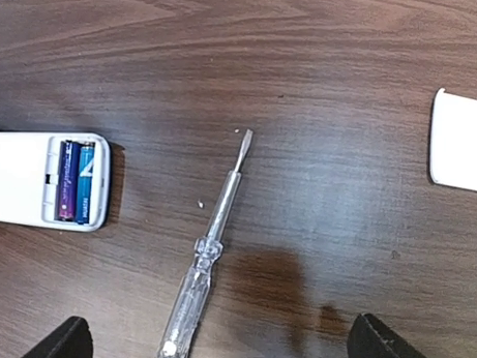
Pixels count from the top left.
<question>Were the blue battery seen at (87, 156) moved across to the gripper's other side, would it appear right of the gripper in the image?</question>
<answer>Yes.</answer>
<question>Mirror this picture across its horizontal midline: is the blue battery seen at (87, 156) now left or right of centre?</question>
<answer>Left.</answer>
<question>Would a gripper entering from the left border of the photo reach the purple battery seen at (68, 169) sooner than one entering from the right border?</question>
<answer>Yes.</answer>
